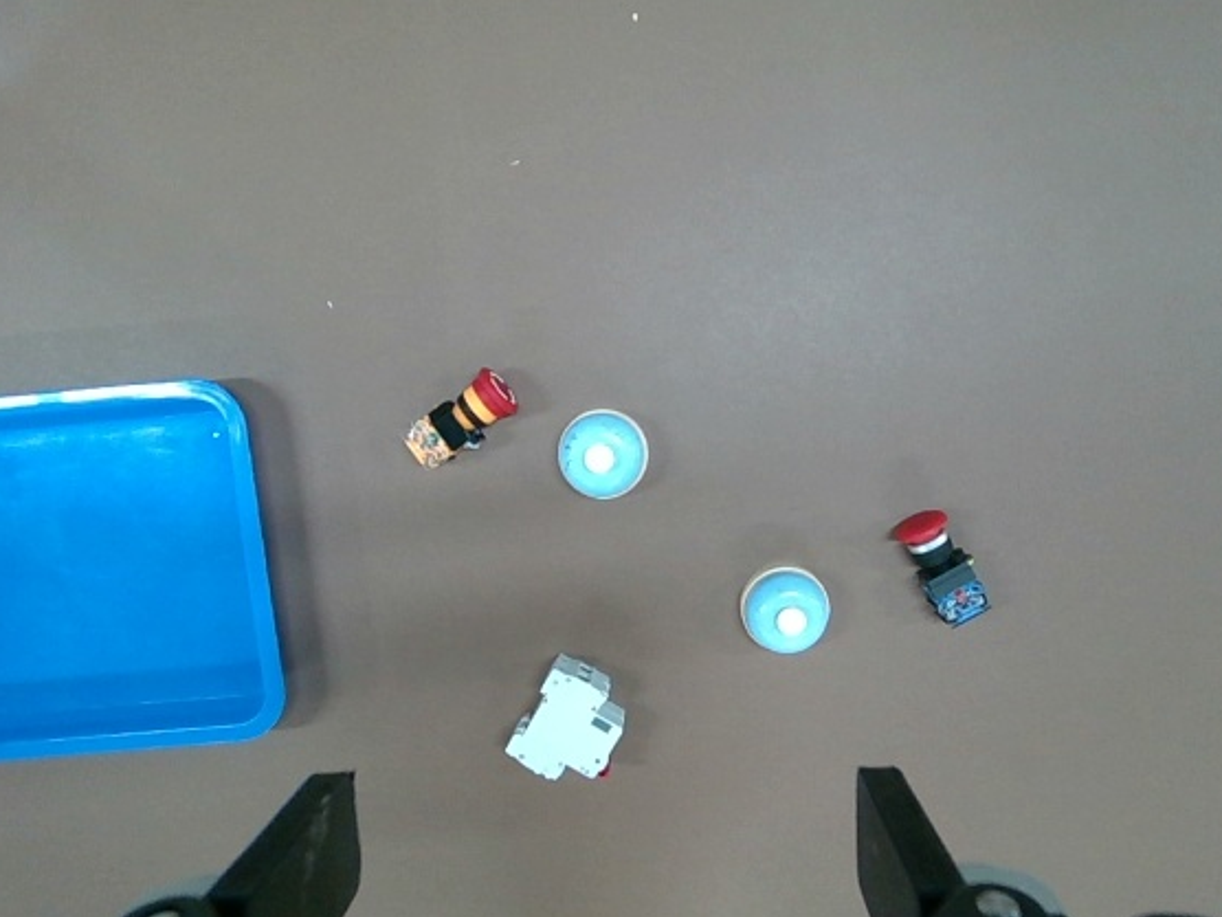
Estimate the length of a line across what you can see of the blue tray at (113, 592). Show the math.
Real size: about 26.0 cm
Edge pixels: (90, 389), (121, 748)
Apparent size = sqrt((121 - 90)^2 + (748 - 389)^2) = 360 px
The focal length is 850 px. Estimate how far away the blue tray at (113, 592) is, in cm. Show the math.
Distance = focal length * real size / apparent size = 850 * 26.0 / 360 = 61.4 cm
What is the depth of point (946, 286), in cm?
59.4
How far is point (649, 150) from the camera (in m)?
0.588
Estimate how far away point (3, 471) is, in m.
0.624
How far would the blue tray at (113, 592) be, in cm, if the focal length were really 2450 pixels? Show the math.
Distance = focal length * real size / apparent size = 2450 * 26.0 / 360 = 176.9 cm
